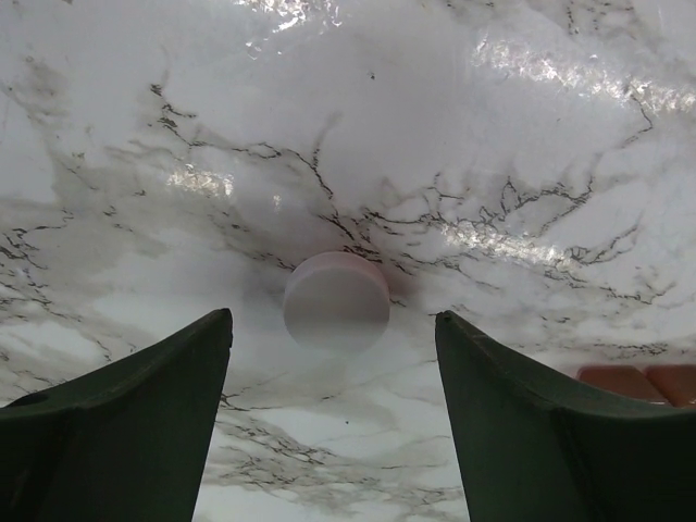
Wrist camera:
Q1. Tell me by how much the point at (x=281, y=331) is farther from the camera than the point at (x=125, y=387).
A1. About 0.09 m

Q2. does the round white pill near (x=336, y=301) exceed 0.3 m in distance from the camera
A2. No

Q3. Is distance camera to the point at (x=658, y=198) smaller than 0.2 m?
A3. Yes

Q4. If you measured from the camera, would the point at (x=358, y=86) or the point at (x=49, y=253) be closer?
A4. The point at (x=358, y=86)

